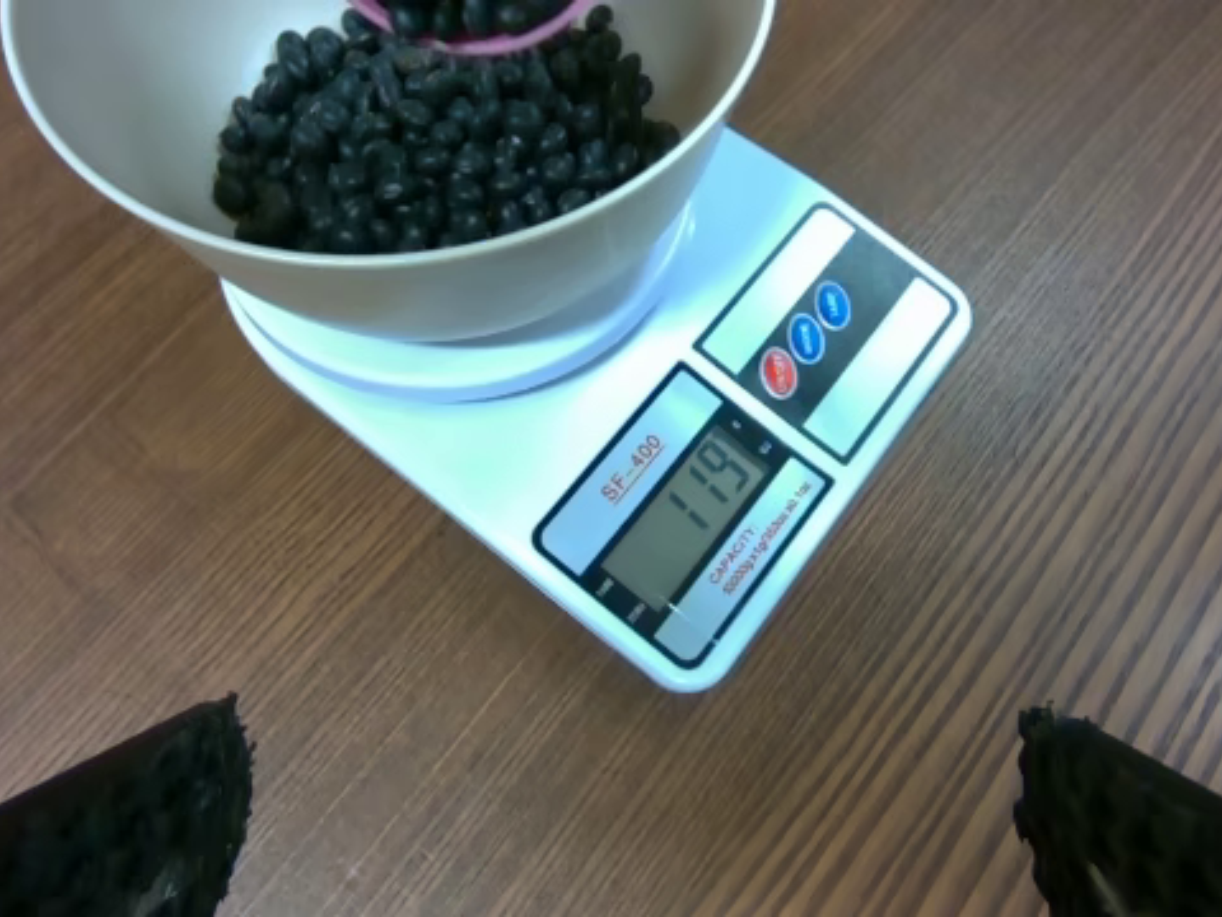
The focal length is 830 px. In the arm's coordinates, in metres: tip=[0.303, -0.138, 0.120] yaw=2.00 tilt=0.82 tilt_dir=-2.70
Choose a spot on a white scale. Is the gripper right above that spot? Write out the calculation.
White scale: at (645, 441)
Going straight down, the gripper lands at: (648, 767)
Offset right in the picture: about -0.002 m
Offset up in the picture: about 0.085 m
Picture right, in the arm's axes = (cos(yaw), sin(yaw)) = (cos(2.00), sin(2.00)) = (-0.416, 0.909)
Picture up, in the arm's axes = (-sin(yaw), cos(yaw)) = (-0.909, -0.416)
Move = offset right * picture right + offset up * picture up = -0.002 * (-0.416, 0.909) + 0.085 * (-0.909, -0.416) = (-0.076, -0.037) m
Goal = tip + move = (0.303, -0.138) + (-0.076, -0.037) = (0.227, -0.175) m
Distance to move = sqrt((-0.076)^2 + (-0.037)^2) = 0.085 m
Lined up (within 0.02 m)? 0.085 >= 0.02, so no
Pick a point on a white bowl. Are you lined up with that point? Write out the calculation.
White bowl: at (131, 67)
Going straight down, the gripper lands at: (648, 767)
Offset right in the picture: about -0.133 m
Offset up in the picture: about 0.162 m
Picture right, in the arm's axes = (cos(yaw), sin(yaw)) = (cos(2.00), sin(2.00)) = (-0.416, 0.909)
Picture up, in the arm's axes = (-sin(yaw), cos(yaw)) = (-0.909, -0.416)
Move = offset right * picture right + offset up * picture up = -0.133 * (-0.416, 0.909) + 0.162 * (-0.909, -0.416) = (-0.092, -0.188) m
Goal = tip + move = (0.303, -0.138) + (-0.092, -0.188) = (0.211, -0.326) m
Distance to move = sqrt((-0.092)^2 + (-0.188)^2) = 0.209 m
Lined up (within 0.02 m)? 0.209 >= 0.02, so no
